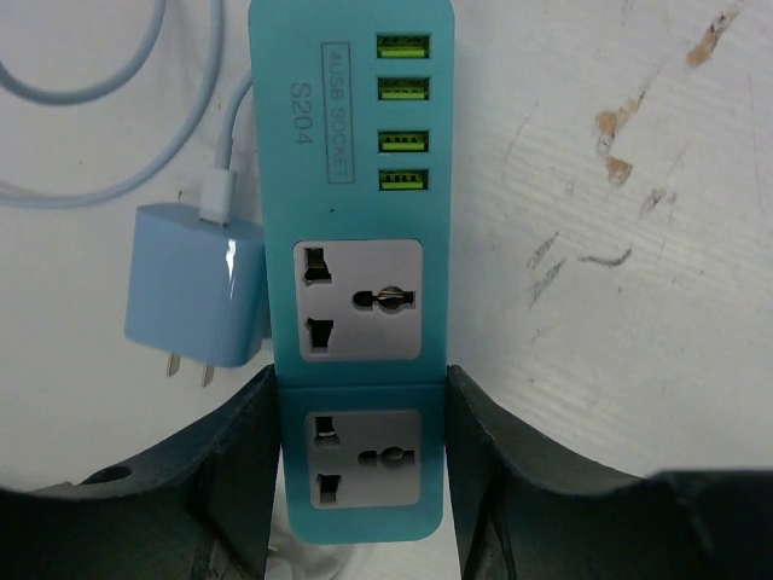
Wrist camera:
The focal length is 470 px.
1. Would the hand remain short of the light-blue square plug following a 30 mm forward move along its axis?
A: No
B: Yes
A
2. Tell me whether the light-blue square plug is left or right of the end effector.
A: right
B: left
B
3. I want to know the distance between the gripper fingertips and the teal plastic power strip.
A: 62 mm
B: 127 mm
A
